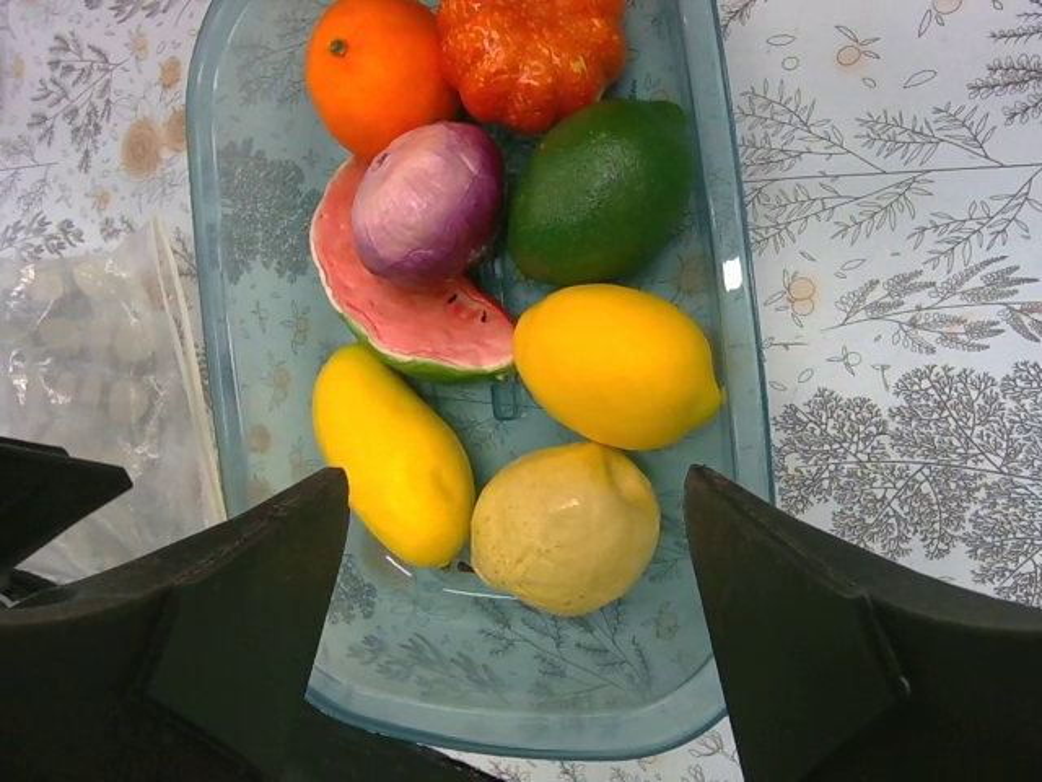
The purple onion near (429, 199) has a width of 0.063 meters.
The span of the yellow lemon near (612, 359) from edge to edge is 0.068 meters.
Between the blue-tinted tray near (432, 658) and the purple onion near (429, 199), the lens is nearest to the purple onion.
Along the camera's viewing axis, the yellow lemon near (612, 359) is 0.243 meters out.
